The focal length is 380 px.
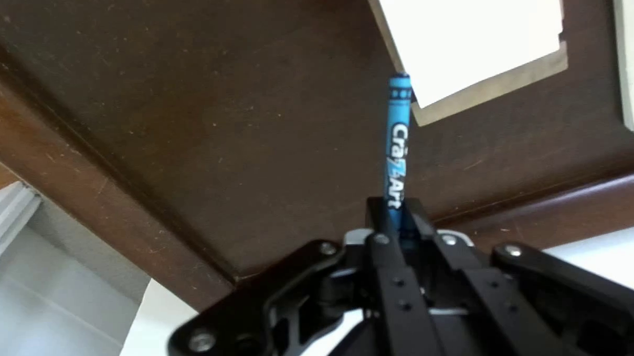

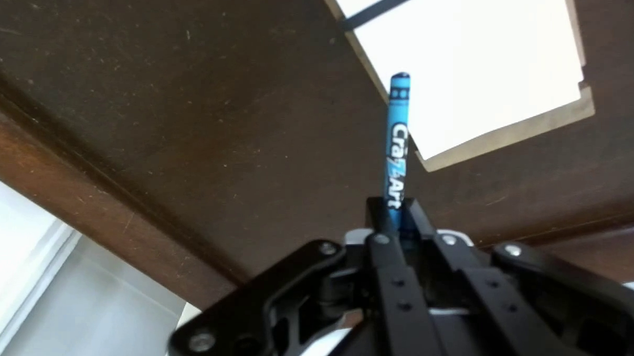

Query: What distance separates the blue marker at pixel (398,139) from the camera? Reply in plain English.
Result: From the lens, the blue marker at pixel (398,139) is about 15.0 centimeters away.
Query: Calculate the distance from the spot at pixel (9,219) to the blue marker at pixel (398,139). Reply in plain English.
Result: distance from the spot at pixel (9,219) to the blue marker at pixel (398,139) is roughly 136.8 centimeters
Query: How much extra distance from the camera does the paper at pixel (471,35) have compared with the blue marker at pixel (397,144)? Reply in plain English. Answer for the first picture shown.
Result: The extra depth of the paper at pixel (471,35) over the blue marker at pixel (397,144) is 3.5 centimeters.
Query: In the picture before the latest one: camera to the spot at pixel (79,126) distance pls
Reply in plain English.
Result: The image puts the spot at pixel (79,126) at a depth of 25.0 centimeters.
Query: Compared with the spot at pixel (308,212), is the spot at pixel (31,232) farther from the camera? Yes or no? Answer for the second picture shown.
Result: yes
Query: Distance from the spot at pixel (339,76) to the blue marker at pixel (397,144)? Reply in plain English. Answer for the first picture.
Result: The distance from the blue marker at pixel (397,144) to the spot at pixel (339,76) is 9.0 centimeters.
